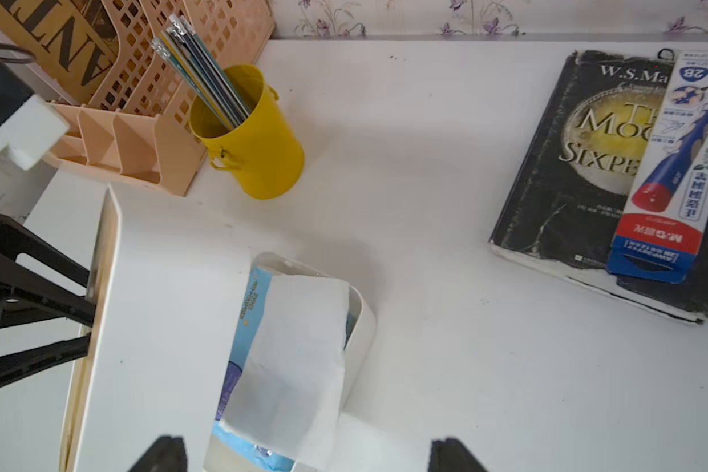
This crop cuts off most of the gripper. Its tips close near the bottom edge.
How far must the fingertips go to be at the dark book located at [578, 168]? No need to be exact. ~0.37 m
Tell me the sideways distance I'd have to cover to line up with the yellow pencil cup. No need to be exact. Left: 0.05 m
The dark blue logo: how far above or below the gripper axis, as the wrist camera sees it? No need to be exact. Up: 0.06 m
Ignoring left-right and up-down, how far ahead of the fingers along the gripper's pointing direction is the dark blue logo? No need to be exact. ~0.29 m
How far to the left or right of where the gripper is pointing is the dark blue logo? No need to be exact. Right: 0.33 m
